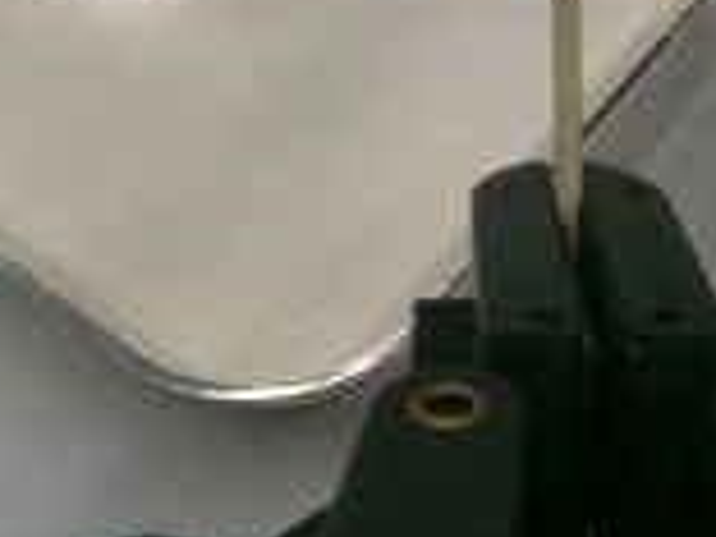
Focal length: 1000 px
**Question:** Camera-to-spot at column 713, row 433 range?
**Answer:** Around 0.068 metres

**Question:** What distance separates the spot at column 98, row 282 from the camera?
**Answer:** Around 0.172 metres

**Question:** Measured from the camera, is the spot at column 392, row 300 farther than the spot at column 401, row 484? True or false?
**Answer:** True

